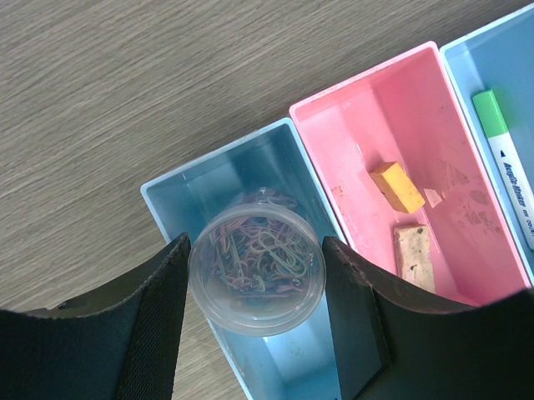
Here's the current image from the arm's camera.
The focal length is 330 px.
| the light blue bin seen at [289, 366] lateral position vs fingertips (centimetres) | right by 1.9 |
| axial distance tip to the pink bin seen at [394, 112] (centimetres) | 9.0 |
| camera depth of the yellow block seen at [392, 179] (centimetres) | 19.8 |
